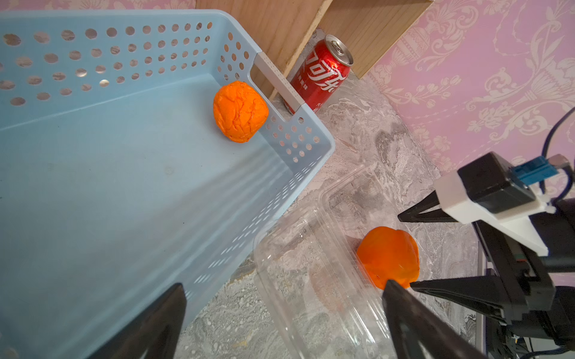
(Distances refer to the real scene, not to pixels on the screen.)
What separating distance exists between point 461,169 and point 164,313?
0.230 m

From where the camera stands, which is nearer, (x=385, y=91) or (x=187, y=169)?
(x=187, y=169)

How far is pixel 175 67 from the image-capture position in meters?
0.254

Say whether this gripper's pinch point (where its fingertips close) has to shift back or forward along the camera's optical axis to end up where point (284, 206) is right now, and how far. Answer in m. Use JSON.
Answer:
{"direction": "forward", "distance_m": 0.076}

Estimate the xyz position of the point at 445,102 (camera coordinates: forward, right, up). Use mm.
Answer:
(603, 480, 209)

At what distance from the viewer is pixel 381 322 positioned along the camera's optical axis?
0.278 meters

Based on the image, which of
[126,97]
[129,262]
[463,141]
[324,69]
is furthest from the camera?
[463,141]

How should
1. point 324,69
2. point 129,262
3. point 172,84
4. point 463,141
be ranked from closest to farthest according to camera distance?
point 129,262 < point 172,84 < point 324,69 < point 463,141

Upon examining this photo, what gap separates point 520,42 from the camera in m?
0.476

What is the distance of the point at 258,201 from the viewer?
0.258m

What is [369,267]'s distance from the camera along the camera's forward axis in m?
0.292

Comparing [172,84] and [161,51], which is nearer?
[161,51]

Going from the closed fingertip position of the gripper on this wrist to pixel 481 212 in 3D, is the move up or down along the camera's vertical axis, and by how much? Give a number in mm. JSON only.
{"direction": "up", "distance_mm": 23}

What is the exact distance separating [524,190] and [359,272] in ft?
0.669

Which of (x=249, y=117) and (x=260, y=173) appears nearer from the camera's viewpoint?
(x=249, y=117)

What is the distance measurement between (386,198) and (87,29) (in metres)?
0.470

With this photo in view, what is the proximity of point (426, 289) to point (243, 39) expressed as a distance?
13.82 inches

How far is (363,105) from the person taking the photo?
1.745 ft

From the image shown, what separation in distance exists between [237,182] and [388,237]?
0.224 meters

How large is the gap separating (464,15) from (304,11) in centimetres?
56.3

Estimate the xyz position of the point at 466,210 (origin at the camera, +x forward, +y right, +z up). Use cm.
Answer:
(16.8, 15.2, -2.7)

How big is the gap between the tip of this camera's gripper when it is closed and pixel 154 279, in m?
0.144

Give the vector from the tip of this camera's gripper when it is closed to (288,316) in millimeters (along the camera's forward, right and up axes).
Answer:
(124, 3, -93)

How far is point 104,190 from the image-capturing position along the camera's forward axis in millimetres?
183

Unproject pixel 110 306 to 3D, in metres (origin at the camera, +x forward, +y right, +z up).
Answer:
(0.156, -0.135, -0.095)

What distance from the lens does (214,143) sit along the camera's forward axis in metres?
0.260

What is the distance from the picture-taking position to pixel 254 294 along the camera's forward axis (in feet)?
0.694
